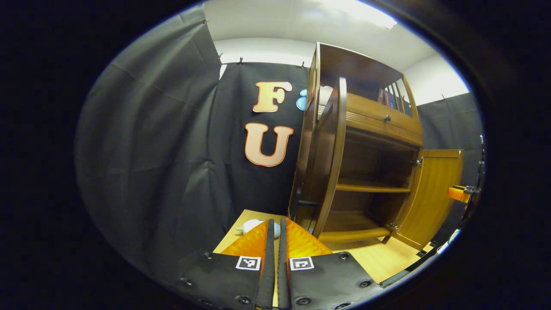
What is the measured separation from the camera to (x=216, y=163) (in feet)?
2.997

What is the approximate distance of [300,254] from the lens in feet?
0.224

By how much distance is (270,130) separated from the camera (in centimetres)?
91.0

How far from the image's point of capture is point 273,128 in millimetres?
909

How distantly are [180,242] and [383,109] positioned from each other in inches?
52.37

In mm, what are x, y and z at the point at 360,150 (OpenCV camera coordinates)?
(530, -43, 745)

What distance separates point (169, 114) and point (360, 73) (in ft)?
3.844

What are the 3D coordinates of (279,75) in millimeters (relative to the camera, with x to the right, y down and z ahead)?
(35, -767, 952)

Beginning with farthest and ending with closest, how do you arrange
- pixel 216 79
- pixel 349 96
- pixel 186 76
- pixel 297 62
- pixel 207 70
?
pixel 297 62
pixel 216 79
pixel 207 70
pixel 186 76
pixel 349 96

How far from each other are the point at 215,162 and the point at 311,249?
37.12 inches

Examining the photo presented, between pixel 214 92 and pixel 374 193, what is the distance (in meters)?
1.428

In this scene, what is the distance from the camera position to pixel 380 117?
0.393 meters

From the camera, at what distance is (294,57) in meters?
1.008

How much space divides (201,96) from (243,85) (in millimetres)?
375

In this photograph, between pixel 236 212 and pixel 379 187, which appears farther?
pixel 236 212

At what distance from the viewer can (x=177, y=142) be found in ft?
1.972

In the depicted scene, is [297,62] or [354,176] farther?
[297,62]

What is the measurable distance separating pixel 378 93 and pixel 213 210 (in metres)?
1.444

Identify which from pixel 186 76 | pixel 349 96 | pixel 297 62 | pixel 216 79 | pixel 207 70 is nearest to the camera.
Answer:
pixel 349 96

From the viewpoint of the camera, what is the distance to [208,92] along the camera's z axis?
814 millimetres

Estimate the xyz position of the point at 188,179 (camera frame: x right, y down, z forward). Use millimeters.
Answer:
(-528, 158, 712)

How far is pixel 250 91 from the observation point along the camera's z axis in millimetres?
941

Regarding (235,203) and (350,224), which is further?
(235,203)
